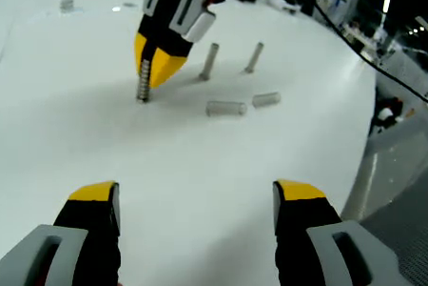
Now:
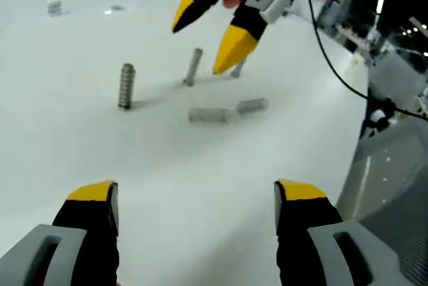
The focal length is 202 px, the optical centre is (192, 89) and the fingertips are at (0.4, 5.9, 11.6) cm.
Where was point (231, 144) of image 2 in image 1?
[244, 138]
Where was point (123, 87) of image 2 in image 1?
[142, 80]
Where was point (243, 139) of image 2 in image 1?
[259, 132]
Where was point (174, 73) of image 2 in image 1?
[190, 68]
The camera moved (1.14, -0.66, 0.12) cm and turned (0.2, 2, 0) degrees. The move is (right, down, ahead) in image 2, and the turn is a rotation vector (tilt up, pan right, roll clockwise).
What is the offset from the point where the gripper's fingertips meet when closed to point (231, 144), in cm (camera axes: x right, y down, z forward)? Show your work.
Same point in image 1: (244, 138)
Lens distortion: small
Without the rotation = (244, 138) rotated by (-0.2, -2, 0) degrees = (237, 138)
Shift in x = 237 - 231 = 6 px, too small to triangulate
Estimated depth ≈ 23.0 cm
Right of the camera ≈ 4.6 cm
Down from the camera ≈ 6.5 cm
From the fingertips = (right, down, depth) - fingertips = (4.6, 6.5, 23.0) - (0.4, 5.9, 11.6) = (4.2, 0.6, 11.4) cm
Between the fingers? no
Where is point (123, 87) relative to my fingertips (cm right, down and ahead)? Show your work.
Same point in image 1: (142, 80)
Lens distortion: small
Without the rotation = (142, 80) rotated by (-0.2, -2, 0) degrees = (134, 81)
Shift in x = 134 - 123 = 11 px
Pixels from centre = 134 - 192 = -58 px
Depth = (focal length * move right - pixels from centre * move ahead) / shift = (202 * 1.14 - (-58) * 0.12) / 11 = (230.28 - (-6.96)) / 11 = 237.24 / 11 = 21.6 cm
Right of the camera ≈ -7.7 cm
Down from the camera ≈ -0.3 cm
From the fingertips = (right, down, depth) - fingertips = (-7.7, -0.3, 21.6) - (0.4, 5.9, 11.6) = (-8.1, -6.2, 10.0) cm
Between the fingers? no
